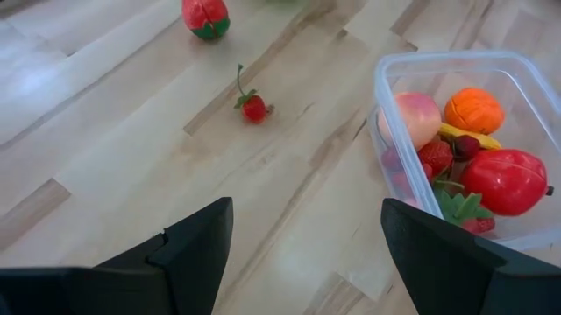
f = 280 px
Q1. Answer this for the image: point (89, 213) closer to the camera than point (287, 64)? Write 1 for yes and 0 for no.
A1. 1

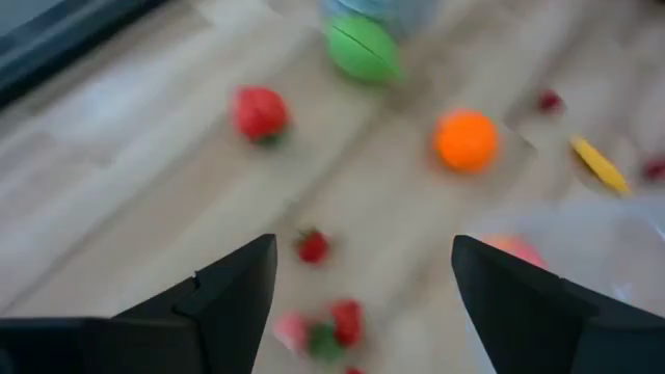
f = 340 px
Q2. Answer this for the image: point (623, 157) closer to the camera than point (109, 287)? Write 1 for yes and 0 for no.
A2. 0

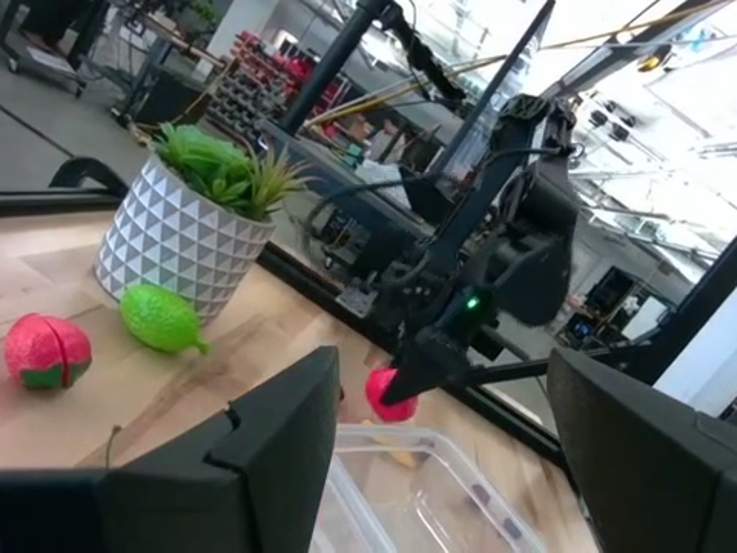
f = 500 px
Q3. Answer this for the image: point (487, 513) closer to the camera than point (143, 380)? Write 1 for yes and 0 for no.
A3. 0

